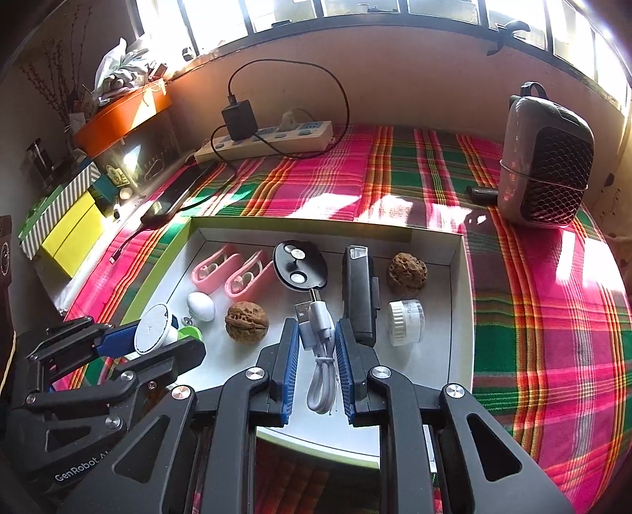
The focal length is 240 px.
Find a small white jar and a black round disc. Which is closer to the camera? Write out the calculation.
Small white jar: at (407, 322), depth ≈ 12.5 cm
Black round disc: at (300, 265), depth ≈ 17.5 cm
Compare the depths: 12.5 < 17.5
Closer to the camera: small white jar
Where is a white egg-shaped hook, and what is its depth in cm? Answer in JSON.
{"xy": [202, 307], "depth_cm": 16.4}
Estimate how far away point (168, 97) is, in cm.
37.0
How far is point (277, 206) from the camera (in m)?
0.257
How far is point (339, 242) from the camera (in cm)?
18.6
